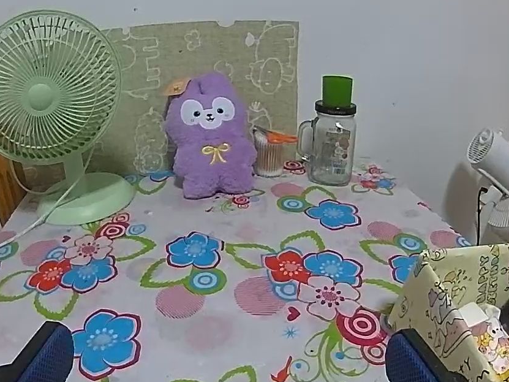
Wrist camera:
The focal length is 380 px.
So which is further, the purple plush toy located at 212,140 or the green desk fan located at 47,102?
purple plush toy
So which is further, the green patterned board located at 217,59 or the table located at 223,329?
green patterned board
